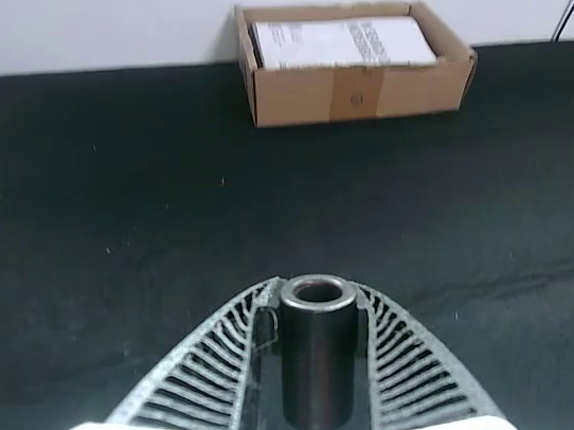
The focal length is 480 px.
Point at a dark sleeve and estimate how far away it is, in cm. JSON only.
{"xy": [318, 354], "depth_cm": 11.6}
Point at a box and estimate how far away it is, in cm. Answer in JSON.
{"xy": [350, 93], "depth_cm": 38.0}
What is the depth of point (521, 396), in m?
0.246
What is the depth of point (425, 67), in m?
0.382
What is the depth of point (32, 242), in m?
0.281
